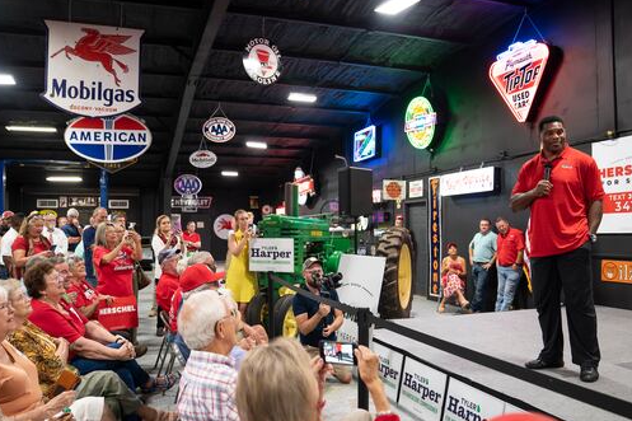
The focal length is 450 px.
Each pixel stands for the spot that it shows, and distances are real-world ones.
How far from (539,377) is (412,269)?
5.72 metres

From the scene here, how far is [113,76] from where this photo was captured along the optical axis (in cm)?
548

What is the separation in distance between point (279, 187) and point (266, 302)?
1591 centimetres

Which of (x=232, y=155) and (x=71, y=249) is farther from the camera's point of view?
(x=232, y=155)

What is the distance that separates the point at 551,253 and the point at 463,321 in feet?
7.01

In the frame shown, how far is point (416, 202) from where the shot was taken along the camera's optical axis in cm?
1041

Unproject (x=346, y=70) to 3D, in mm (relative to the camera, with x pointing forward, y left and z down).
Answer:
(10160, -672, -3120)

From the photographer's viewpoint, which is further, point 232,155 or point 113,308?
point 232,155

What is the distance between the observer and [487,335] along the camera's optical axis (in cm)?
437

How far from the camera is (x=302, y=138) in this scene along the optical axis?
15.6 metres

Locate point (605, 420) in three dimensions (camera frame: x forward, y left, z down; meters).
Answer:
(2.48, -1.58, 1.14)

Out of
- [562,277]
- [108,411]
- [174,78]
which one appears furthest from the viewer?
[174,78]

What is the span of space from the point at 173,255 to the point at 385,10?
495 centimetres

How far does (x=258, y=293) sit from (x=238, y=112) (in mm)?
8649

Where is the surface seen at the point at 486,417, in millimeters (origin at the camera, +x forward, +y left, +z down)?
(2475, -930, 1133)

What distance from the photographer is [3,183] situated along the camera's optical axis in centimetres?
1294

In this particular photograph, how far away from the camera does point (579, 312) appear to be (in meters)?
2.99

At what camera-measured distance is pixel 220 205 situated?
22.4 metres

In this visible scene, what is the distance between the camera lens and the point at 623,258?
19.1ft

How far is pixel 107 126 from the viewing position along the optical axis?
251 inches

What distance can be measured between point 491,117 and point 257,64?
4.33m

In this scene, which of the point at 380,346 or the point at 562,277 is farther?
the point at 380,346

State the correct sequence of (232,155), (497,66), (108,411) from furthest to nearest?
(232,155) > (497,66) > (108,411)
